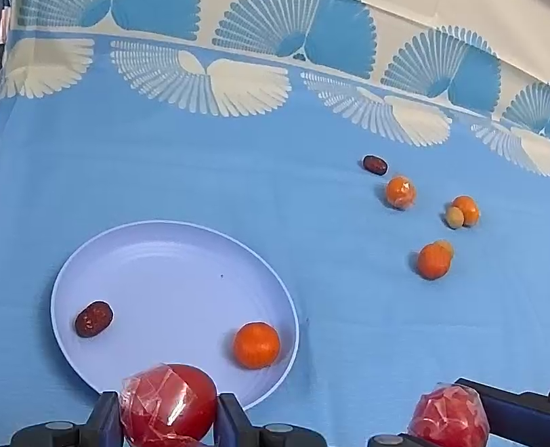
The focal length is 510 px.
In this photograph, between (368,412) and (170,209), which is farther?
(170,209)

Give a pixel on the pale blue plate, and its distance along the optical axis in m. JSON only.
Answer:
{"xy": [173, 277], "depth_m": 0.436}

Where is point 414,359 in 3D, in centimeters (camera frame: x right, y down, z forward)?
(13.6, 12.4, 45.5)

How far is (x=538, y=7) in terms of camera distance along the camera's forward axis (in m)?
0.839

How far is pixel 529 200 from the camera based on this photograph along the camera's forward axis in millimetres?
766

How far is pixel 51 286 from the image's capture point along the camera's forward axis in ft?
1.277

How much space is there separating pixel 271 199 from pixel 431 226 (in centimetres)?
21.4

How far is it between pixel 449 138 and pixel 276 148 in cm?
35.0

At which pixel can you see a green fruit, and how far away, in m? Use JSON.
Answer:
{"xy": [454, 216], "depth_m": 0.635}

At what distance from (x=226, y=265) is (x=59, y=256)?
0.152 metres

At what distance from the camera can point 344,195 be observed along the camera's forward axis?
2.008 ft

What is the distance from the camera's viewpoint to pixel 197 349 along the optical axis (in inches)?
15.40

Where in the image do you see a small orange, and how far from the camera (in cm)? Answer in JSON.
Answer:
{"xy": [257, 345], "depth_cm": 38.5}

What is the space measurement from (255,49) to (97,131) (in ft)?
1.048

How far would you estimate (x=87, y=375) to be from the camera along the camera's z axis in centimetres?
33.8

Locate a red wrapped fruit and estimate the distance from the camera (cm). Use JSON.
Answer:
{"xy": [169, 406], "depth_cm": 13.0}

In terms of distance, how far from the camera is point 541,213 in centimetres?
74.9

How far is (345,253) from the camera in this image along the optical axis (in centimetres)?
53.5

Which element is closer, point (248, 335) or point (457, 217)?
point (248, 335)

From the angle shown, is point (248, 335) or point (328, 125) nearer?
point (248, 335)

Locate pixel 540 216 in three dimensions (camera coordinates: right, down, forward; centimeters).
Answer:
(43.6, -2.3, 74.0)

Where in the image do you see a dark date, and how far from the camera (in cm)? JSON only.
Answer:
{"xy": [93, 320], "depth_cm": 36.2}
